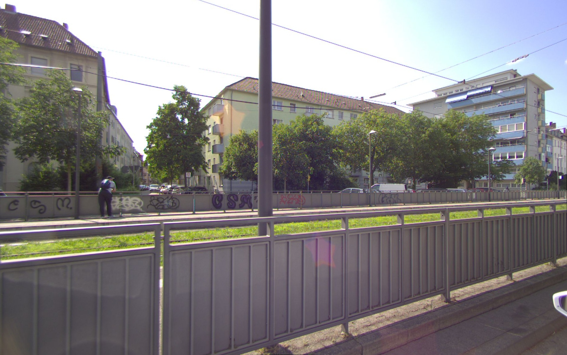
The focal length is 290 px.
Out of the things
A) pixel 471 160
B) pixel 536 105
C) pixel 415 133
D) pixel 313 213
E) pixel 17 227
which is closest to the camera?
pixel 17 227

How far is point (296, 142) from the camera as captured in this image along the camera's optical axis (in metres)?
24.4

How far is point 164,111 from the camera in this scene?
39.4 meters

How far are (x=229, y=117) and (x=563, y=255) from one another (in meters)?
38.9

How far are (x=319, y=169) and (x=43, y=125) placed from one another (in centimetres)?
2270

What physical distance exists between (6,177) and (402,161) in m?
44.6

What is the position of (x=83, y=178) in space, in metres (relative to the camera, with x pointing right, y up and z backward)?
(-15.22, 0.09, -21.85)

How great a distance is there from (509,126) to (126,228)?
71886 mm

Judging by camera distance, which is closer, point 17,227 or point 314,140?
point 17,227

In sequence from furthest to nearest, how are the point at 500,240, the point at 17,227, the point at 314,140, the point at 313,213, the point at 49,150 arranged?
1. the point at 314,140
2. the point at 49,150
3. the point at 313,213
4. the point at 17,227
5. the point at 500,240

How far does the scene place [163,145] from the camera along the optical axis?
40.4m

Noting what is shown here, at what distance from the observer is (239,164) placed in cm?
2900

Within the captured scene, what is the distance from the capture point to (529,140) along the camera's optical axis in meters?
59.8

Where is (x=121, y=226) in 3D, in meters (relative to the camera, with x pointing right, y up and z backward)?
(-5.33, -1.46, -9.44)

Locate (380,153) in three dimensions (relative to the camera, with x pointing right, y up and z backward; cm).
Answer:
(1150, 304, -3536)

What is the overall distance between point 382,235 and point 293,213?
492 cm

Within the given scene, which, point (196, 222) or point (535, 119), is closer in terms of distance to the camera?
point (196, 222)

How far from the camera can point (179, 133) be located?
39.6 meters

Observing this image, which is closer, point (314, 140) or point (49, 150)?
point (49, 150)

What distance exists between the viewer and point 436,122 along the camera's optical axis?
140 feet

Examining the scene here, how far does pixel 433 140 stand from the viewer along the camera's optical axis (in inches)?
1634

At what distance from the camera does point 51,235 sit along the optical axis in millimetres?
8573

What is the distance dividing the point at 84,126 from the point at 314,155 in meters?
19.2
